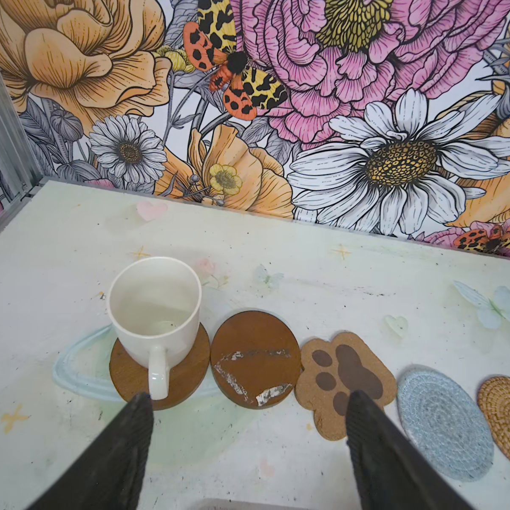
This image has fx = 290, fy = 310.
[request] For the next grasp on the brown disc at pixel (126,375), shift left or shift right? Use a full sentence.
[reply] To grasp the brown disc at pixel (126,375), the jaws have to slide left.
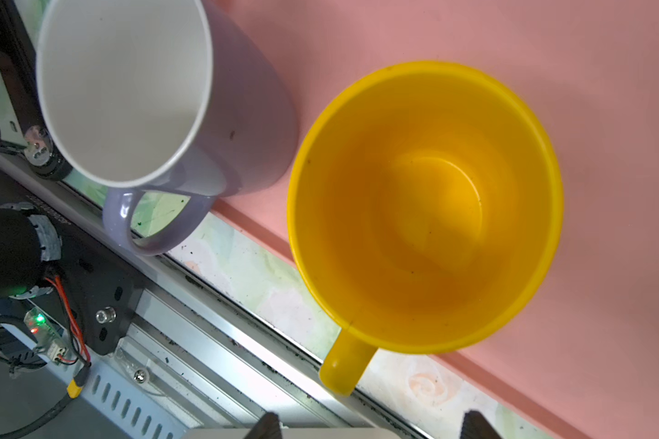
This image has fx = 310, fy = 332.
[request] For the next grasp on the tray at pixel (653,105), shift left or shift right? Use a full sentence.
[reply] To grasp the tray at pixel (653,105), the jaws have to slide right.
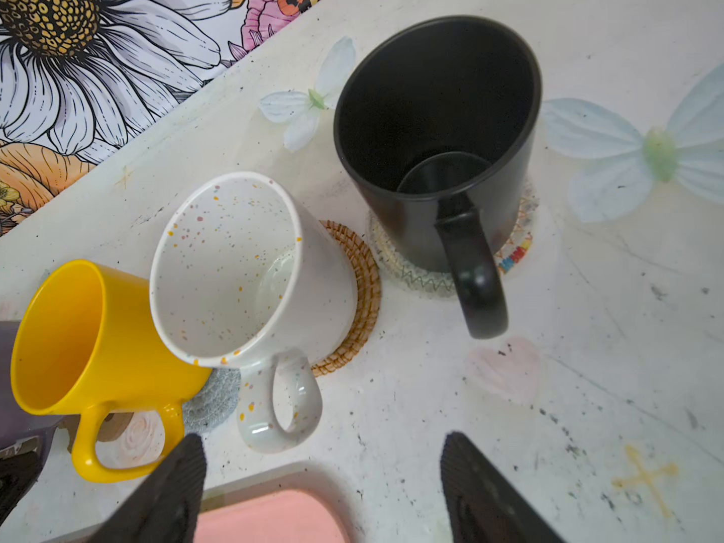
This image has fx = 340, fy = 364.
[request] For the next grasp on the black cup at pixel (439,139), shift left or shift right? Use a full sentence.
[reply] To grasp the black cup at pixel (439,139), the jaws have to slide right.
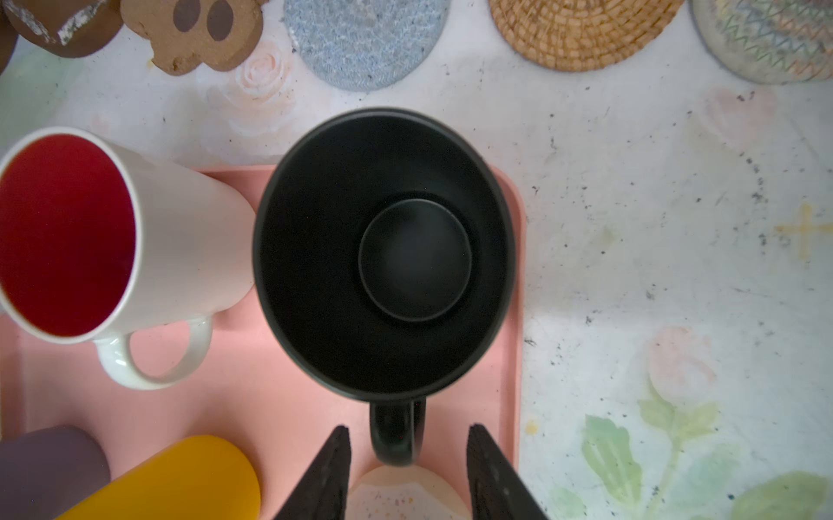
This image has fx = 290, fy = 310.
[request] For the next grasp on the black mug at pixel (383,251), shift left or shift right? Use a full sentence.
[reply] To grasp the black mug at pixel (383,251), the jaws have to slide left.
